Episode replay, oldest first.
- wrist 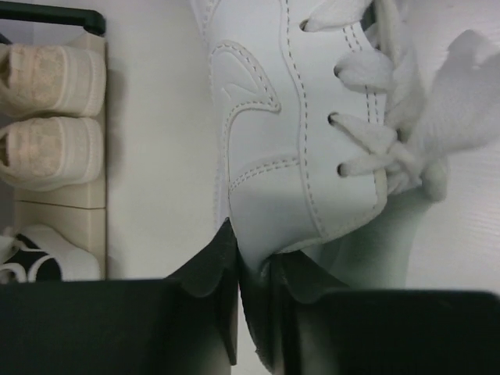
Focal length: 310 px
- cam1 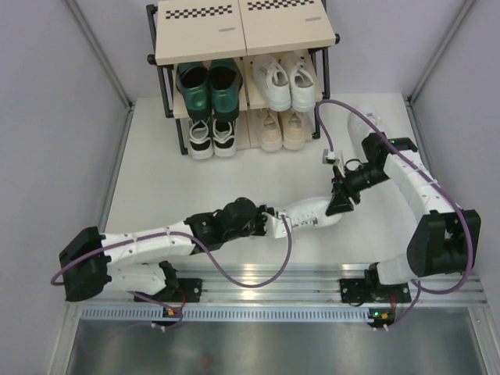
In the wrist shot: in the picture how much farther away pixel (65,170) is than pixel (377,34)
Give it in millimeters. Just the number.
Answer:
239
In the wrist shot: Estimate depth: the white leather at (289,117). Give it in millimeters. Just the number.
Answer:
101
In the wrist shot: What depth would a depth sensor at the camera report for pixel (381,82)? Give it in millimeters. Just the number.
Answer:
99
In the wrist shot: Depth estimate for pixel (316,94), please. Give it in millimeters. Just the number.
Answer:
100
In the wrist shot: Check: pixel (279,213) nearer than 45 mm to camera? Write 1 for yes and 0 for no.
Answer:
0
